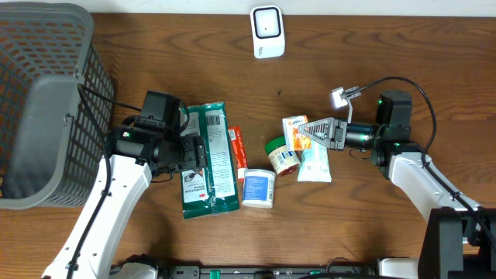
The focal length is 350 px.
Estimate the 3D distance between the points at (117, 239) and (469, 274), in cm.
44.9
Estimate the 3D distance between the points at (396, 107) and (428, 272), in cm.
30.1
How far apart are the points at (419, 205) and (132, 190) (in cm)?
42.5
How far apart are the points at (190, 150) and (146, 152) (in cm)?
18.7
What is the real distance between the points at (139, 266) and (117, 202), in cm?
26.4
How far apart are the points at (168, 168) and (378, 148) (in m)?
0.395
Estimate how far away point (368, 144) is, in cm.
72.4
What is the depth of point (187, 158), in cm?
68.4
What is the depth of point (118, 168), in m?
0.484
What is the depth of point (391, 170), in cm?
62.6
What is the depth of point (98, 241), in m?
0.426
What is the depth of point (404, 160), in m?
0.599
